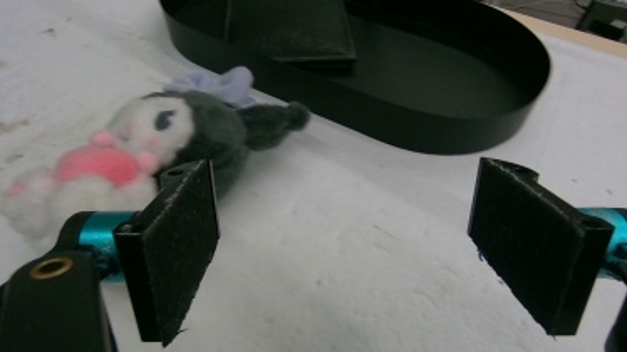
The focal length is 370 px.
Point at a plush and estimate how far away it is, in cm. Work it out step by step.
Position in the image: (183, 124)
Opposite edges: (8, 221), (274, 106)
Size in pixels = sqrt((274 - 8)^2 + (221 - 106)^2) = 290 px
True size ≈ 12.2 cm
Depth = focal length * true size / size in pixels = 370 * 12.2 / 290 = 15.6 cm
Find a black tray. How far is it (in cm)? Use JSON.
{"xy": [436, 91], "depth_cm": 25.9}
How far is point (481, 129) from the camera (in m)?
0.21
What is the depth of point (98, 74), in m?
0.26
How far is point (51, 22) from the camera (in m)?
0.30
